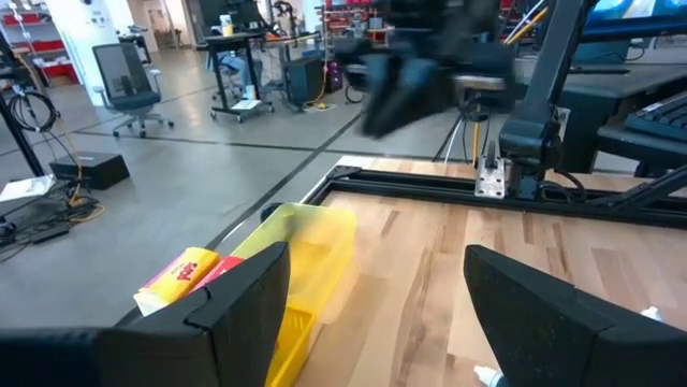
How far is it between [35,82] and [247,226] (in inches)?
71.41

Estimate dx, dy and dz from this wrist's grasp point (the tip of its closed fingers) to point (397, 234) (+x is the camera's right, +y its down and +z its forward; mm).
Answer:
(73, 43, 458)

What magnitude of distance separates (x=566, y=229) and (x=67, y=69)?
7.57m

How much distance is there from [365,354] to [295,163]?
2.74m

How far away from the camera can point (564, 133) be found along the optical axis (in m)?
0.82

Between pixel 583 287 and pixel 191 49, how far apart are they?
7.00 m

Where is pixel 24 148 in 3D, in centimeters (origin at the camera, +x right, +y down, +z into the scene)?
(-243.9, -36.1, 260.1)

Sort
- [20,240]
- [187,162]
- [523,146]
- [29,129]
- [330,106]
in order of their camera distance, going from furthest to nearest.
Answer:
[330,106] → [187,162] → [29,129] → [20,240] → [523,146]

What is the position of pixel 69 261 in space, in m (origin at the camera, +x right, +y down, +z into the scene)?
(-1.615, 0.378, 2.002)

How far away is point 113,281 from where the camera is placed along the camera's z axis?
1.82 meters

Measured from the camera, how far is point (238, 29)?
3798 mm

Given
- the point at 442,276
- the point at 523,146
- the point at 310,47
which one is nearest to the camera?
the point at 442,276

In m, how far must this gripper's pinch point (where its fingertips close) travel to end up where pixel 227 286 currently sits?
0.05

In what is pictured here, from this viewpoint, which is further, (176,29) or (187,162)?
(176,29)

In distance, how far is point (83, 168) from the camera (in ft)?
8.97

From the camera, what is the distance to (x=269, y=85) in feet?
15.77

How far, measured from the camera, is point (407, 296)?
448mm

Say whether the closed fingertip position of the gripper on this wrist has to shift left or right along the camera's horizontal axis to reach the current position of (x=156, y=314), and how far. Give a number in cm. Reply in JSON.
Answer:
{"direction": "left", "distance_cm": 4.5}

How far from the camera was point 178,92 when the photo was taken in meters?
5.38

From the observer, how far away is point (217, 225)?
2.25 meters

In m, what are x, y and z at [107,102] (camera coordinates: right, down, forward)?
(-2.622, -1.031, 3.780)

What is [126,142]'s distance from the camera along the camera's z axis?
385.1 cm

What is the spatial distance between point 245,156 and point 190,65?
12.908 feet

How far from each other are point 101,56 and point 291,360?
15.241 feet

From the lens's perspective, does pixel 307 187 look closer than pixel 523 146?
No

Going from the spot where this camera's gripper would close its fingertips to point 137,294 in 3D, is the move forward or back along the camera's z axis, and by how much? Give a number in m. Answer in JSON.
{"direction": "forward", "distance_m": 0.195}

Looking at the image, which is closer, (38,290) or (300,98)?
(38,290)
